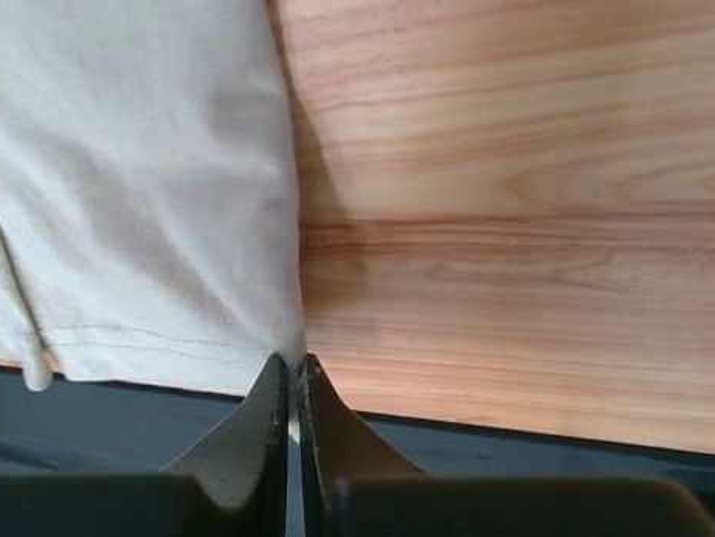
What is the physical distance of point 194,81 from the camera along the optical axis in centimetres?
13.5

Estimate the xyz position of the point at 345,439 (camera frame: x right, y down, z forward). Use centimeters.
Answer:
(-0.2, 2.7, 9.4)

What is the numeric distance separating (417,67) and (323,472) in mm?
82

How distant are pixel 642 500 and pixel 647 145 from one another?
0.327 feet

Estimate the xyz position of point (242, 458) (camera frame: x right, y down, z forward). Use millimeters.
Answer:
(-17, 28, 85)

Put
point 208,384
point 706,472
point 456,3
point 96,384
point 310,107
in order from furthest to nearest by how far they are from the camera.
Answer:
point 96,384, point 208,384, point 706,472, point 310,107, point 456,3

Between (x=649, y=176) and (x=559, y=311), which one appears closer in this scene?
(x=649, y=176)

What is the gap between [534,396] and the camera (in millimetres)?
163

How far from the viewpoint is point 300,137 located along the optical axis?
14.0cm

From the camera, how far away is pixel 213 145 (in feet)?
0.468

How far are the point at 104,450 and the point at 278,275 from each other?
0.150m

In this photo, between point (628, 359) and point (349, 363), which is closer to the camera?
point (628, 359)

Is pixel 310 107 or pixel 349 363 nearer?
pixel 310 107

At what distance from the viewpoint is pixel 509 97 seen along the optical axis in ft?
0.399

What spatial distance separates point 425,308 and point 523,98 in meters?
0.058

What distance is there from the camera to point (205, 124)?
0.460ft

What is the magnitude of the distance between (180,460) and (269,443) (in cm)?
1.4

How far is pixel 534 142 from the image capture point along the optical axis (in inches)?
4.93

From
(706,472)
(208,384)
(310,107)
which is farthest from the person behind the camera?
(208,384)

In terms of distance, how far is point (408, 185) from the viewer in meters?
0.139

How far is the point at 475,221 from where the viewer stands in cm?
13.9

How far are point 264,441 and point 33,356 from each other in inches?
6.34

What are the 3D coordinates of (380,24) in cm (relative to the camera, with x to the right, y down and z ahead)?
(0.4, -4.8, 12.1)
